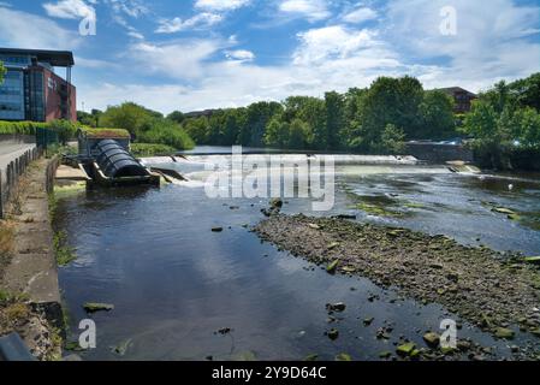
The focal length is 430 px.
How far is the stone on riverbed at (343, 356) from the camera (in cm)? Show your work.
Endpoints: (335, 357), (352, 358)
Real size ≈ 37.1 cm
Size in pixels = √((352 - 335)² + (358 - 357)²) = 17 px
Distance = focal length · real size / size in pixels = 430 · 37.1 / 17 = 938.4 cm
